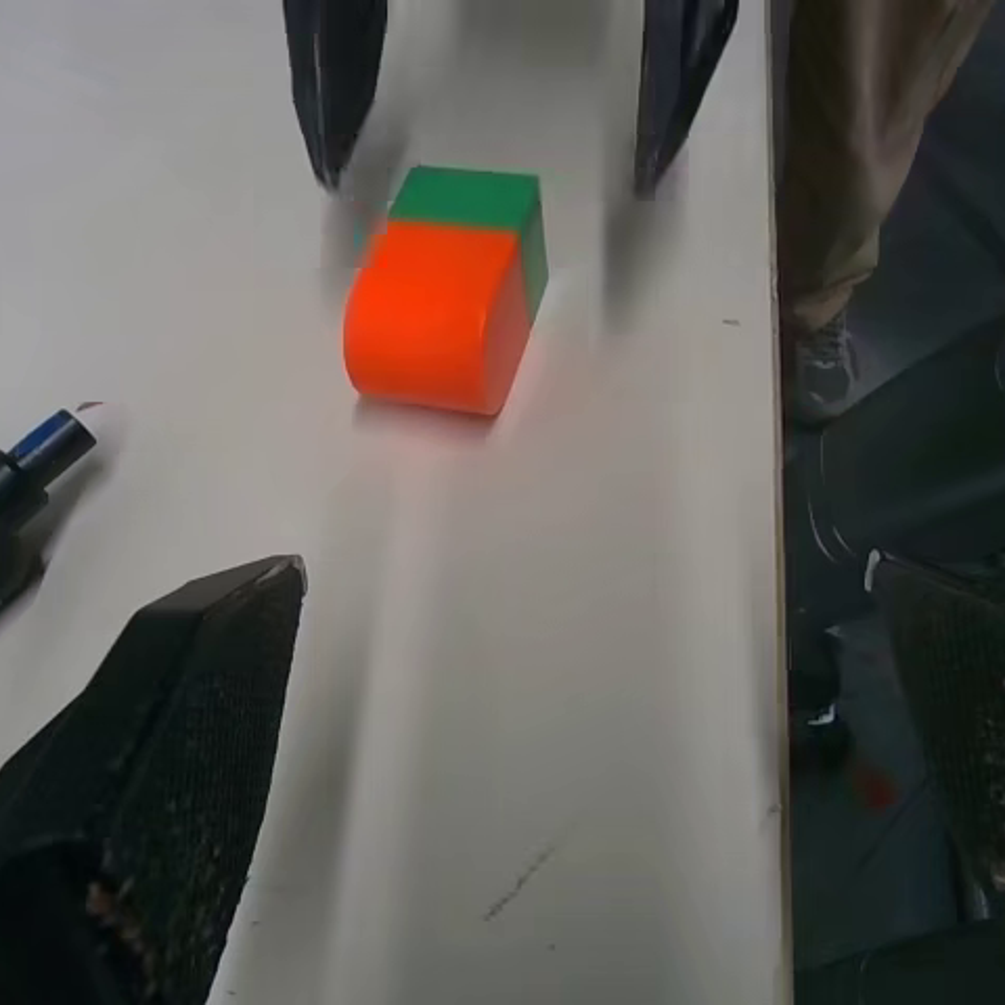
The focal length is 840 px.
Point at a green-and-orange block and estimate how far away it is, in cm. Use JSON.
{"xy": [449, 287], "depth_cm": 16.8}
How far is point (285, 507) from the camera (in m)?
0.182
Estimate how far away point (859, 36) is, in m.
0.743
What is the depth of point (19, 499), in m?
0.168
